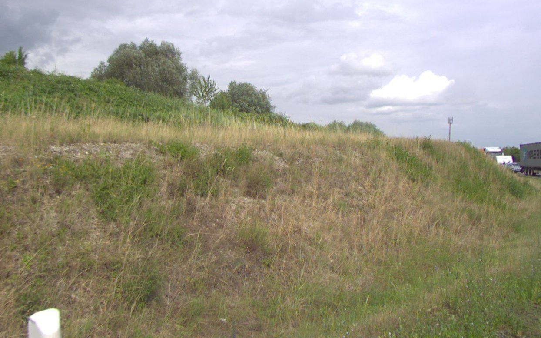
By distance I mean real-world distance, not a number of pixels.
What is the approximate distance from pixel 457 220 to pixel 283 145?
5.20 metres

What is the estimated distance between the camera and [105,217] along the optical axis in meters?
5.87

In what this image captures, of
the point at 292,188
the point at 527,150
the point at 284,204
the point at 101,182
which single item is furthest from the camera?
the point at 527,150

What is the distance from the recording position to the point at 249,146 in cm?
981

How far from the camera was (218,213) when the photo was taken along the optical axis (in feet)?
23.7

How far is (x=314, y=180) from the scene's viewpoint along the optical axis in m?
10.1

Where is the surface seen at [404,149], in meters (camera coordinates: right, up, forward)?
(5.73, 0.80, 19.01)

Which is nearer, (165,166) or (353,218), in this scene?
(165,166)

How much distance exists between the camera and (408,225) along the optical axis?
10.1 m

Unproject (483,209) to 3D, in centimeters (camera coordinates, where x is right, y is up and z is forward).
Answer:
(675, -125, 1428)

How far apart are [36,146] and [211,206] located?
9.77 feet

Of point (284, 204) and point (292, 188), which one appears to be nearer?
point (284, 204)

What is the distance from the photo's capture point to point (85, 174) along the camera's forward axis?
6320 millimetres

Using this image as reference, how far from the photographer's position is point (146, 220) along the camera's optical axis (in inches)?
240

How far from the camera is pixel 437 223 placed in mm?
11381

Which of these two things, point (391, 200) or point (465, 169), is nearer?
point (391, 200)

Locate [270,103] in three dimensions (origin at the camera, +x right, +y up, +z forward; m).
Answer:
(-0.08, 11.33, 77.09)

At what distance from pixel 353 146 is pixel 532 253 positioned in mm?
6898

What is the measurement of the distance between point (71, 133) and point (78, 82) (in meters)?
16.6

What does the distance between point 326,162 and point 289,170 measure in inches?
71.0

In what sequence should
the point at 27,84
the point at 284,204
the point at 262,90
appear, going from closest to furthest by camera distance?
the point at 284,204 < the point at 27,84 < the point at 262,90

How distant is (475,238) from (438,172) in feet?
19.1

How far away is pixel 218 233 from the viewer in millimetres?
6811
